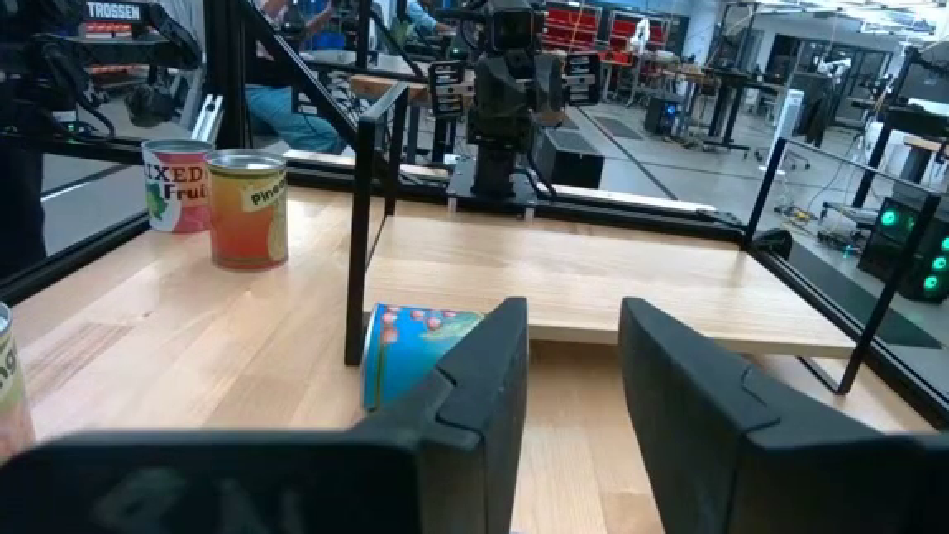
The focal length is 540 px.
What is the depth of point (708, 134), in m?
4.058
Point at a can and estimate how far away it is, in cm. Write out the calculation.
Location: (248, 171)
Opposite edges: (245, 149), (249, 268)
Size in pixels = √((249 − 245)² + (268 − 149)²) = 119 px
True size ≈ 10.8 cm
Distance = focal length × true size ÷ size in pixels = 540 × 10.8 ÷ 119 = 49.0 cm
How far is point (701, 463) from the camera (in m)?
0.070
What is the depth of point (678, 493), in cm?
7.7
